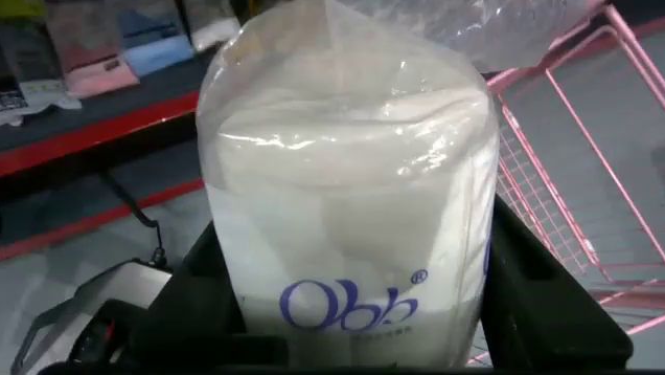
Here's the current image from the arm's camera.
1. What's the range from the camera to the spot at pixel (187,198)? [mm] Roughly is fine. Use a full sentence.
The spot at pixel (187,198) sits 1122 millimetres from the camera.
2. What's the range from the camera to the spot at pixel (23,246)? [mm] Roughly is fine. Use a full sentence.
The spot at pixel (23,246) sits 1043 millimetres from the camera.
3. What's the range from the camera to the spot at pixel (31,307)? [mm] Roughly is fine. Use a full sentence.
The spot at pixel (31,307) sits 1073 millimetres from the camera.
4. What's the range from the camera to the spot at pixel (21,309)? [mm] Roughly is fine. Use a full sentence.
The spot at pixel (21,309) sits 1073 millimetres from the camera.
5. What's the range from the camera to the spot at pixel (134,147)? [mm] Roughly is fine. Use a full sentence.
The spot at pixel (134,147) sits 1044 millimetres from the camera.
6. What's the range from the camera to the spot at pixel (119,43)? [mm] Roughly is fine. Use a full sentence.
The spot at pixel (119,43) sits 636 millimetres from the camera.
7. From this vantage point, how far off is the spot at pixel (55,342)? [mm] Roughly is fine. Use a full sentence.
The spot at pixel (55,342) appears at a camera distance of 818 millimetres.
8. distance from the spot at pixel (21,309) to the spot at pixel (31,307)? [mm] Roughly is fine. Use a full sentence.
The actual distance between the spot at pixel (21,309) and the spot at pixel (31,307) is close to 33 millimetres.
